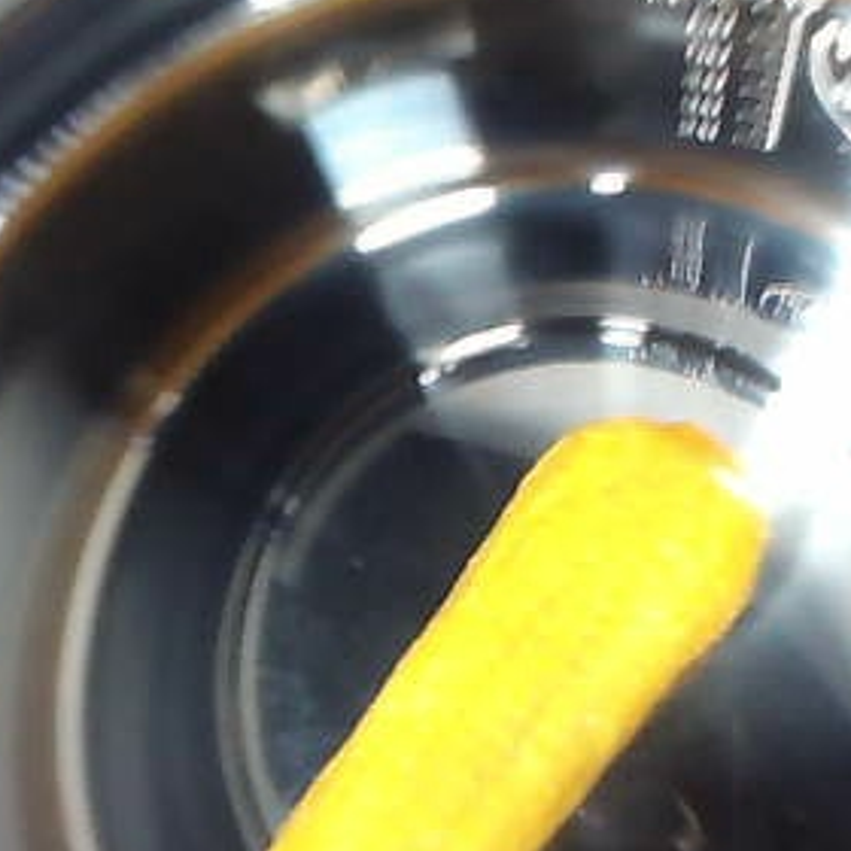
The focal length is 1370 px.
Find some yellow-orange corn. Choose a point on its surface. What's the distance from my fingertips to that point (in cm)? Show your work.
Where the fingertips would meet: pixel (463, 603), depth ≈ 13.4 cm
Yellow-orange corn: pixel (499, 755), depth ≈ 20.6 cm
Ahead = object depth - fingertip depth = 20.6 - 13.4 = 7.2 cm
Right of the fingertips ≈ 0.5 cm
Down from the fingertips ≈ 3.7 cm
Straight-line distance = √(ahead² + right² + down²) = √(7.2² + 0.5² + 3.7²) = 8.1 cm
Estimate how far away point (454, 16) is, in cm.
22.3
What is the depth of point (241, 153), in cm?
23.1
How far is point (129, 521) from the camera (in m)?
0.254
